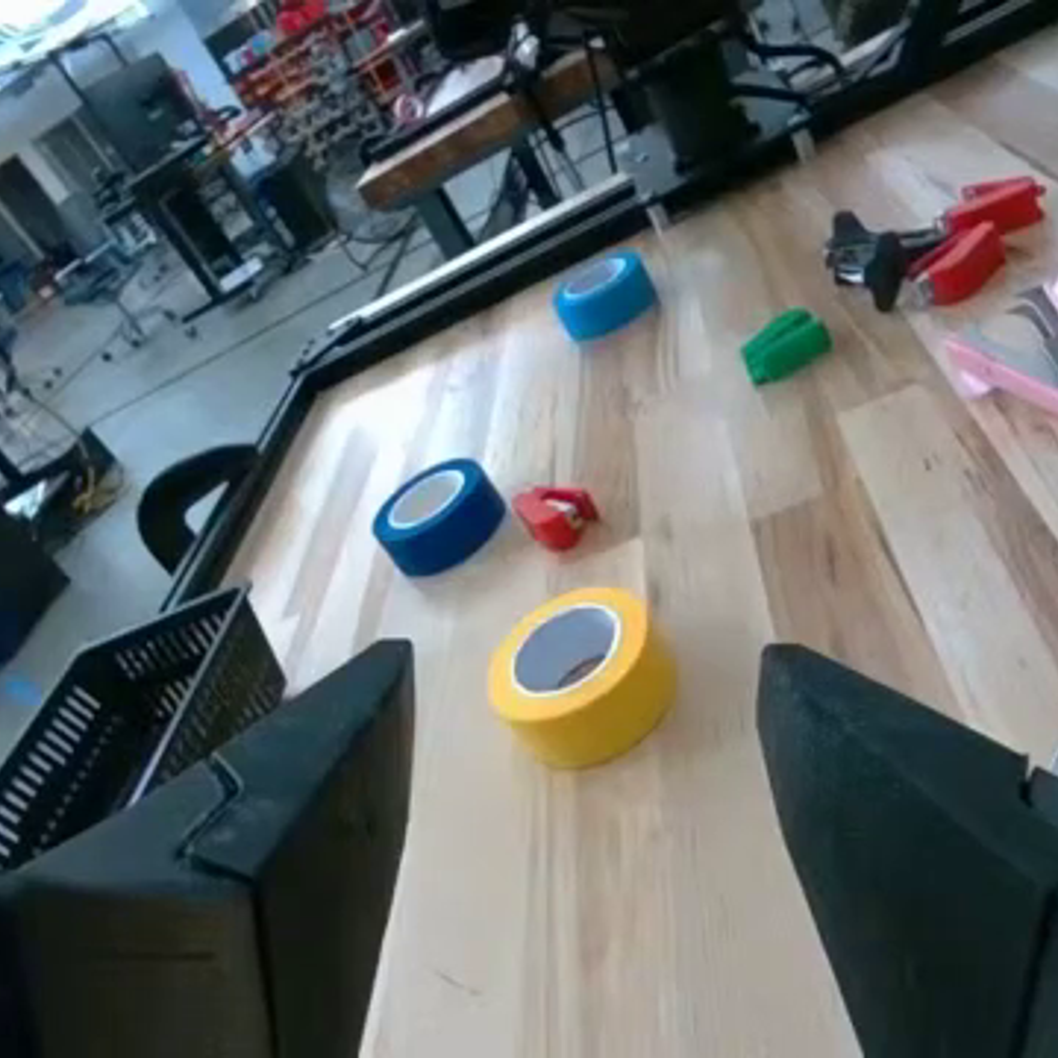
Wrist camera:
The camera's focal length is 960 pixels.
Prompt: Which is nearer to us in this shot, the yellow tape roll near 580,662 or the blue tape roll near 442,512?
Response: the yellow tape roll

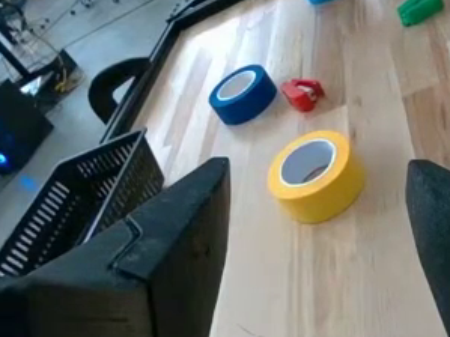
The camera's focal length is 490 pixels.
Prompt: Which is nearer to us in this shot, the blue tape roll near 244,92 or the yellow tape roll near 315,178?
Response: the yellow tape roll

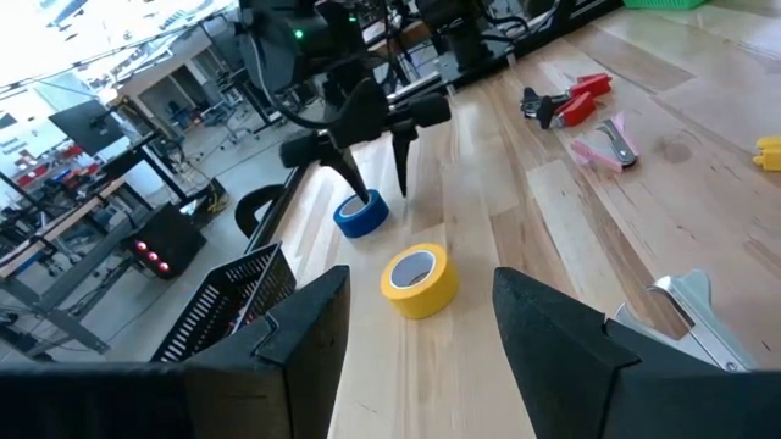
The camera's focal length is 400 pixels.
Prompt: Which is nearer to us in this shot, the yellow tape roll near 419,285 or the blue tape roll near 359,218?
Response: the yellow tape roll

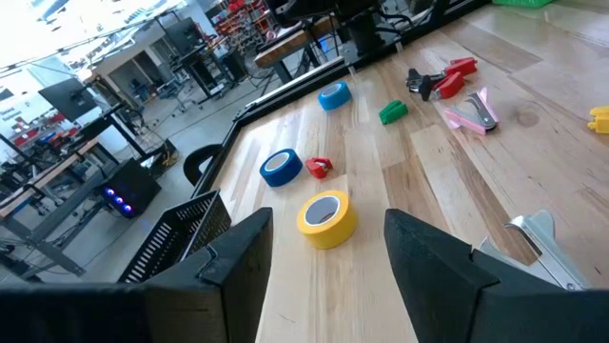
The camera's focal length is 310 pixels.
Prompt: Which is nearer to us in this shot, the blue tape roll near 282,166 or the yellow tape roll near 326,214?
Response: the yellow tape roll

